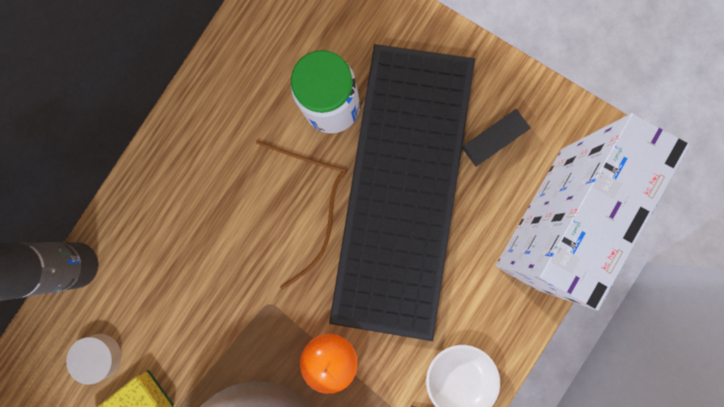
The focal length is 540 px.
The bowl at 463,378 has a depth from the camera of 664 millimeters.
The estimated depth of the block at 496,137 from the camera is 667 millimeters.
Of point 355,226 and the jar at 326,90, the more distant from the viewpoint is point 355,226.
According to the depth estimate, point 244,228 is 693 millimeters from the camera.
